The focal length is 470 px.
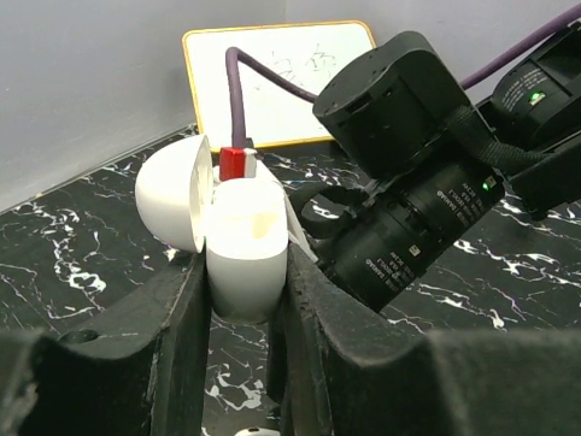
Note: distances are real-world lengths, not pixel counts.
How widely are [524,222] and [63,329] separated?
497 millimetres

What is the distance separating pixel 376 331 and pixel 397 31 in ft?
2.510

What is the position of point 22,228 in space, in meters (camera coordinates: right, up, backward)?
(-0.305, -0.012, -0.513)

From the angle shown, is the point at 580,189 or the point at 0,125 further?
the point at 0,125

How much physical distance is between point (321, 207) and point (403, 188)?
0.289 metres

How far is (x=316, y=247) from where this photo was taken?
292 mm

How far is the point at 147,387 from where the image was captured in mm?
61

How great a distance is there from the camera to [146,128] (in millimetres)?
712

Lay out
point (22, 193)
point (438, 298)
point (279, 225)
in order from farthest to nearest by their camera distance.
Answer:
point (22, 193), point (438, 298), point (279, 225)

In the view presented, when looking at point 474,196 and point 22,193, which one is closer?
point 474,196

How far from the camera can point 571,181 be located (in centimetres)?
24.1

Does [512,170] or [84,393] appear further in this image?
[512,170]

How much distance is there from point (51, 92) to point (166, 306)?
579 millimetres

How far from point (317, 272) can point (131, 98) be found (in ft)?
2.083

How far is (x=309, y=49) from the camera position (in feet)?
2.335

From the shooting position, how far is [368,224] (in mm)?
281

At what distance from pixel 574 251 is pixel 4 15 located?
2.194ft

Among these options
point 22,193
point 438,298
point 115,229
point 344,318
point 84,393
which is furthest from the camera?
point 22,193

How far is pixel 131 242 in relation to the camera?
0.500 metres

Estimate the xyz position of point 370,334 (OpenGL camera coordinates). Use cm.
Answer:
(1.3, -1.9, -7.9)

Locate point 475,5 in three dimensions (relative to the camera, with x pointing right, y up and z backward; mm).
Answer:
(261, 301, -670)

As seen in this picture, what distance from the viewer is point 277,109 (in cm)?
66.0

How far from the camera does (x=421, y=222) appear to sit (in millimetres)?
275
